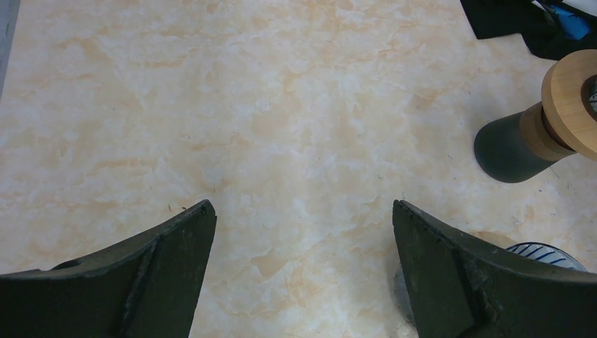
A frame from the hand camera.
Along the gripper's pointing direction, the round wooden stand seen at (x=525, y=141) lies ahead of the fingertips by one hundred sixty-six millimetres.
Compared with the fingertips, the round wooden stand sits off to the side by two hundred fifty-five millimetres right.
